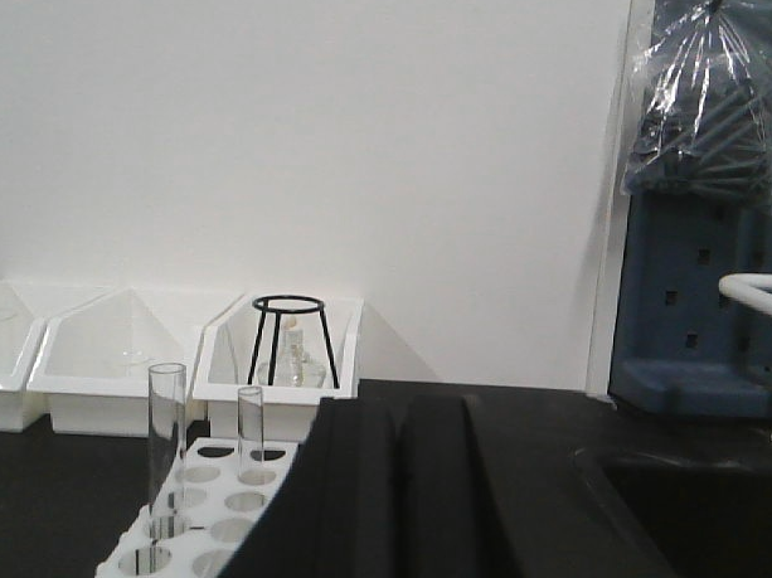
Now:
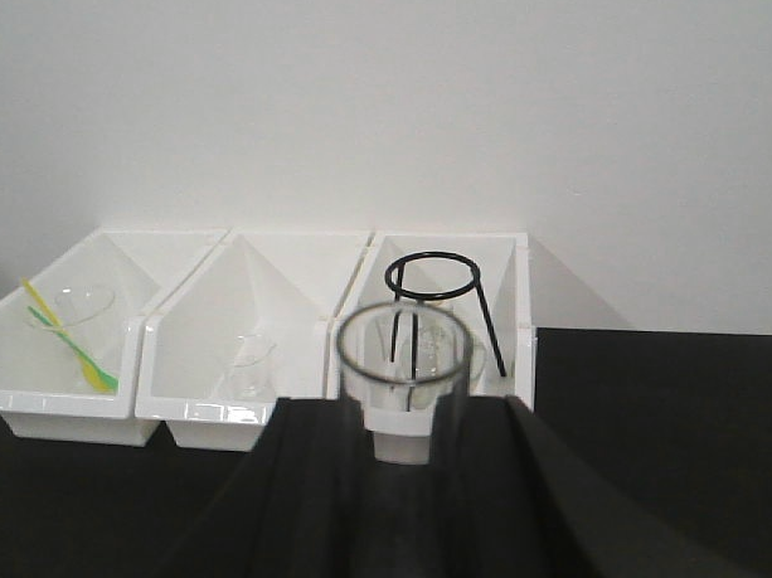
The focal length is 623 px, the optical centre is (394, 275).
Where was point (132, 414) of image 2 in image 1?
[24, 387]
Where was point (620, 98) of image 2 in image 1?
[424, 204]
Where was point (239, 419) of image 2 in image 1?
[120, 392]
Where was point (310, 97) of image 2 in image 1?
[206, 184]
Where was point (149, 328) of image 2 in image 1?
[51, 324]
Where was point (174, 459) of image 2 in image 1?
[50, 439]
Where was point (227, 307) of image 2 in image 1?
[111, 340]
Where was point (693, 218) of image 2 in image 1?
[476, 292]
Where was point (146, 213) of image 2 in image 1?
[49, 268]
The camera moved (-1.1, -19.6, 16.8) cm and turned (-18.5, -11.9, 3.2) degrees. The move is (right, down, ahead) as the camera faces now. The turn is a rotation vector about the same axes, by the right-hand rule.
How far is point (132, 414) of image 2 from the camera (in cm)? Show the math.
In image 1: (24, 387)
Lens distortion: small
With the camera's turn undone = (24, 387) rotated by (18.5, 11.9, -3.2) degrees = (185, 198)
Disparity in y = 198 − 414 = -216 px
Pixels from centre = 198 − 275 = -77 px
Depth = (focal length × move down − pixels from centre × move ahead) / disparity = (623 × (-19.6) − (-77) × 16.8) / (-216) = (-12210.8 − (-1293.6)) / (-216) = -10917.2 / (-216) = 50.5 cm
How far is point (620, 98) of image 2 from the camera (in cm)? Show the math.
In image 1: (424, 204)
Lens distortion: small
With the camera's turn undone = (424, 204) rotated by (18.5, 11.9, -3.2) degrees = (557, -28)
Disparity in y = -28 − 98 = -126 px
Pixels from centre = -28 − 275 = -303 px
Depth = (focal length × move down − pixels from centre × move ahead) / disparity = (623 × (-19.6) − (-303) × 16.8) / (-126) = (-12210.8 − (-5090.4)) / (-126) = -7120.4 / (-126) = 56.5 cm
